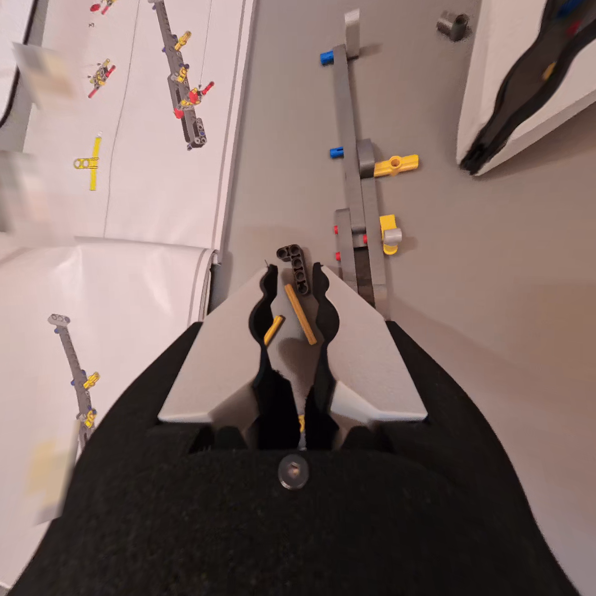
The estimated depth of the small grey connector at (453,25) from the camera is 13.9 centimeters.
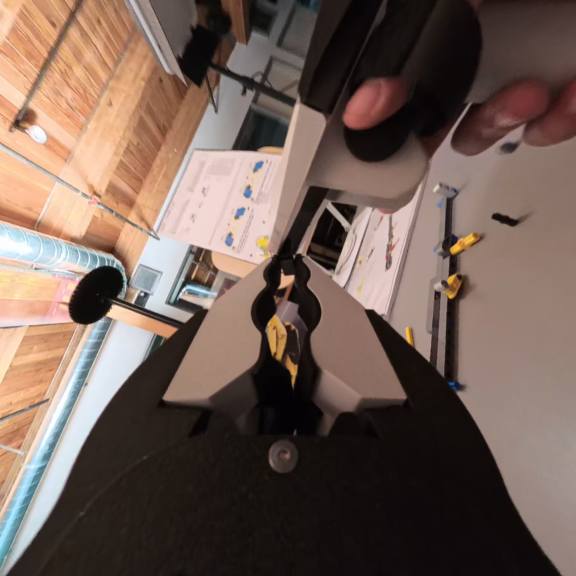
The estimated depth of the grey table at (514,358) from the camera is 13.8 centimeters.
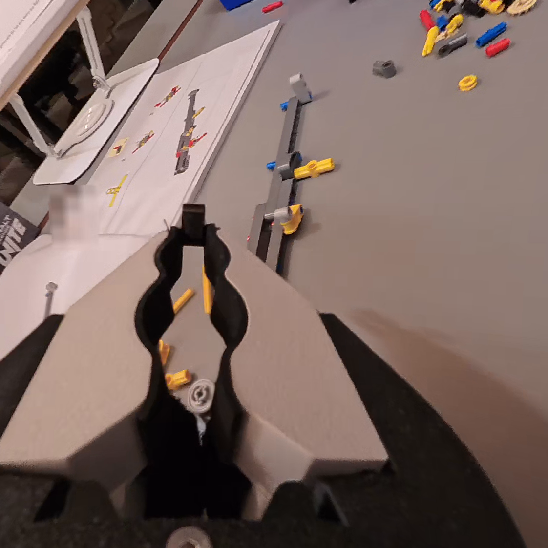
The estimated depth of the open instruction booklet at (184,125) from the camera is 38.6 centimeters.
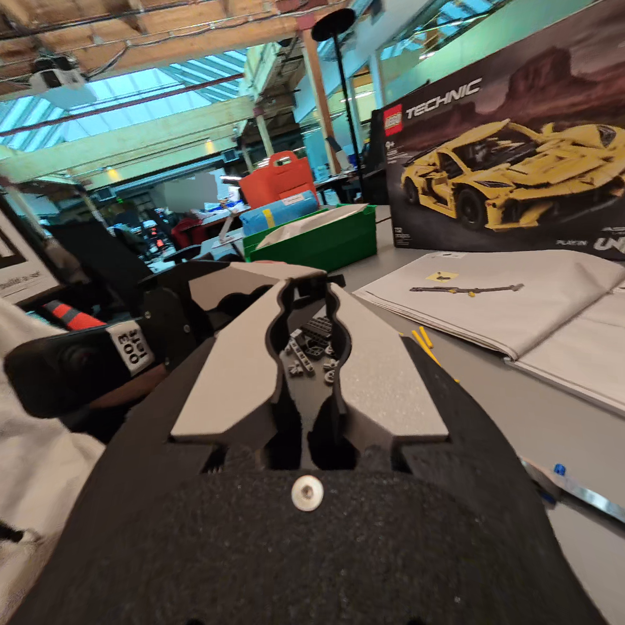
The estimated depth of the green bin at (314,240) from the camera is 52.5 centimeters.
